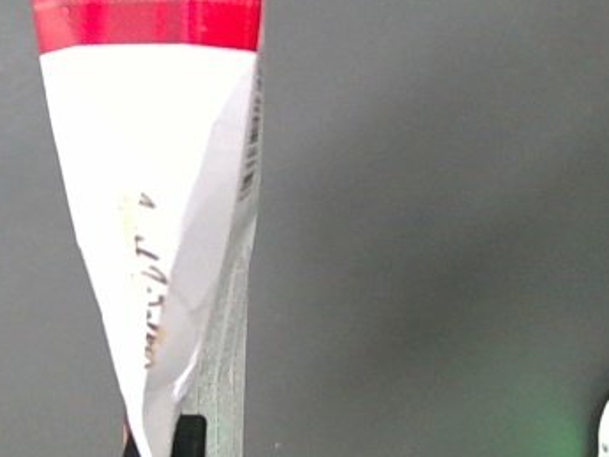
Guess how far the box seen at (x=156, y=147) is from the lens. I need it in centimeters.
about 11.7 centimeters
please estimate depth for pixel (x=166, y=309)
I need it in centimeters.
about 12.1 centimeters
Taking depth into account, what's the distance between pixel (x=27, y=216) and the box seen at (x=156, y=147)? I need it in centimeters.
about 47.3 centimeters
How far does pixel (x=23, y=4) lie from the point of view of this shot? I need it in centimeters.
about 51.4 centimeters
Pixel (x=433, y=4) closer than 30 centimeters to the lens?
no
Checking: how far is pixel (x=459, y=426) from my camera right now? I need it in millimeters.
about 638 millimeters
